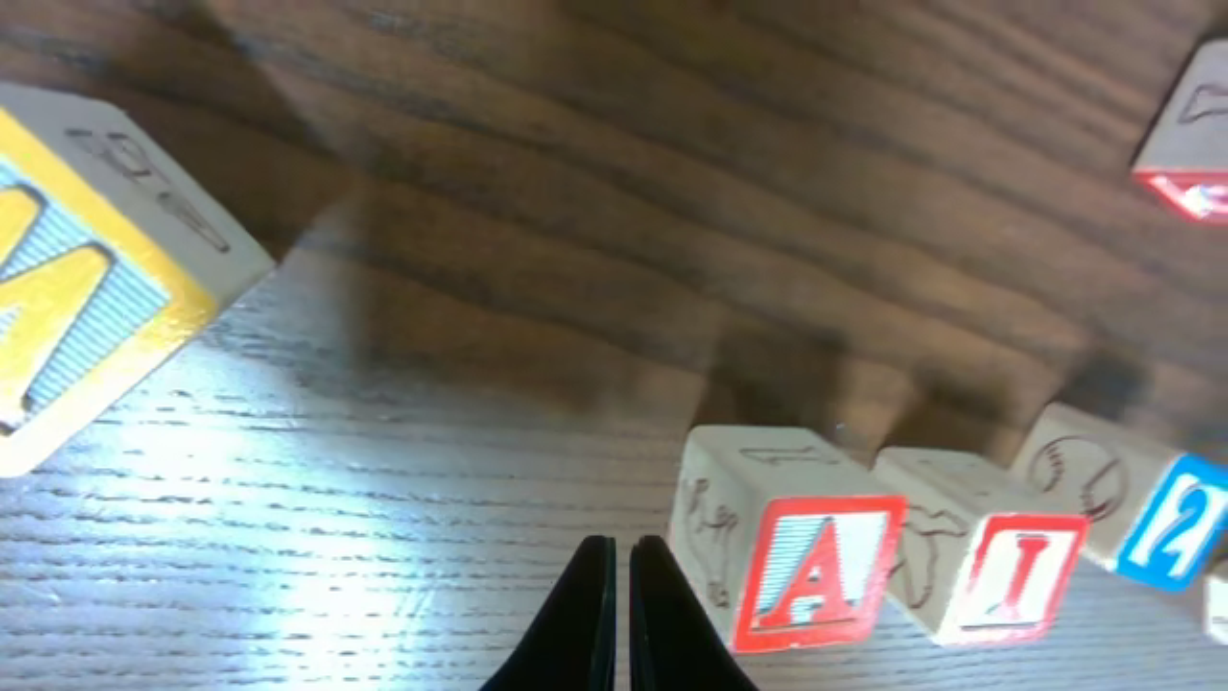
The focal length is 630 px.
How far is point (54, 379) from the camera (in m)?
0.064
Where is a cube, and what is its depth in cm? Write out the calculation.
Location: (1148, 492)
Opposite edges: (1092, 559), (1141, 436)
Size in the image = √((1141 - 1092)² + (559 - 436)²) = 132 px
Physical size ≈ 2.9 cm
Distance = focal length × physical size / size in the image = 630 × 2.9 / 132 = 13.8 cm
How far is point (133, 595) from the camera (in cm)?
10.2
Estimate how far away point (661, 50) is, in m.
0.103
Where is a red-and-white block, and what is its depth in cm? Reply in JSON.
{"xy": [1182, 154], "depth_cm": 13.4}
